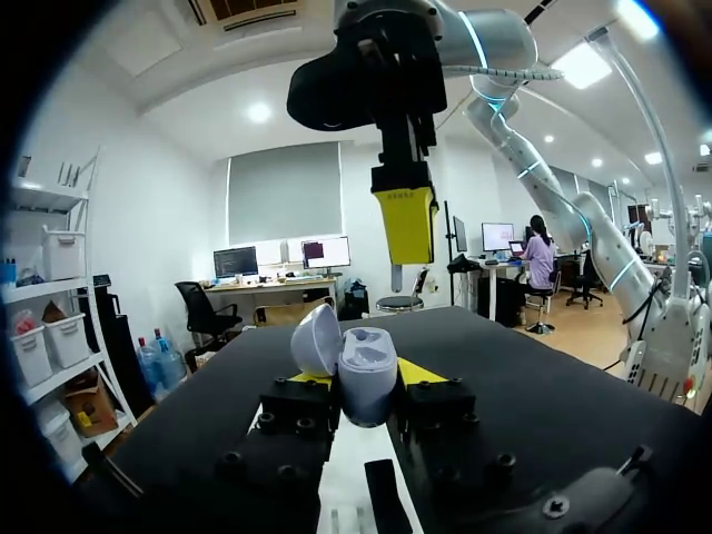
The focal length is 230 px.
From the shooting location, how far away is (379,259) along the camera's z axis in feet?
9.479

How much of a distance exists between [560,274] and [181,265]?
12.919 ft

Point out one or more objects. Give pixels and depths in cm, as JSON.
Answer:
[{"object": "open purple case", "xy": [356, 361], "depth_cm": 8.9}]

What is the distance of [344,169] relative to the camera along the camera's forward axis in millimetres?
2798

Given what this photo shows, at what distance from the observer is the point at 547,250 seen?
1.760 meters

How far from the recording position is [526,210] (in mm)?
2957

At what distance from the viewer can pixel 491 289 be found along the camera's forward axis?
90.83 inches

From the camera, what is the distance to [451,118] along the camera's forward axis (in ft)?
7.203

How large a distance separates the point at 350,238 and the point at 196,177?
2221 millimetres

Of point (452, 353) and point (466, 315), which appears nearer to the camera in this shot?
point (452, 353)

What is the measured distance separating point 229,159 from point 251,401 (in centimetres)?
341.4

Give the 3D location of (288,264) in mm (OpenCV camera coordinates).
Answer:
(-961, -90, 2769)

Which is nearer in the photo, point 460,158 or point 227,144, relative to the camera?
point 227,144

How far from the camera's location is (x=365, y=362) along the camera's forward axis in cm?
9.0

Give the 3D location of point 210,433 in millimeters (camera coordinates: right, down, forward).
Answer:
(-189, 196, 185)

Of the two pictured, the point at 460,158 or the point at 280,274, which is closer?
the point at 280,274

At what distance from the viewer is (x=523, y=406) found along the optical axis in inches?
7.85

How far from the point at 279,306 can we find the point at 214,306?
1.850m
